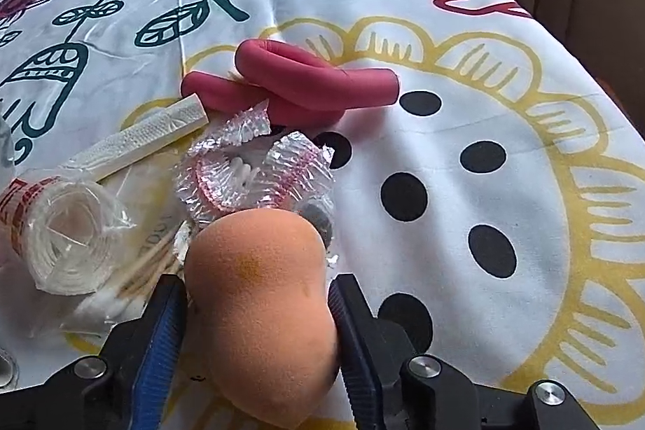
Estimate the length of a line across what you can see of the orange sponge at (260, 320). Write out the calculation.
Real size ≈ 3.3 cm
Edge pixels: (196, 330), (329, 311)
Apparent size = √((329 − 196)² + (330 − 311)²) = 134 px
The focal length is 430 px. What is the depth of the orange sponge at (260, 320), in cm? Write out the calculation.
Depth = focal length × real size ÷ apparent size = 430 × 3.3 ÷ 134 = 10.6 cm
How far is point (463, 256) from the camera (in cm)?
12.5
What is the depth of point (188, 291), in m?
0.112
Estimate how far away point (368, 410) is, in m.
0.073
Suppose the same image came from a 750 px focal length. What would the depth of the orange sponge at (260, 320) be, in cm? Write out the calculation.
Depth = focal length × real size ÷ apparent size = 750 × 3.3 ÷ 134 = 18.5 cm
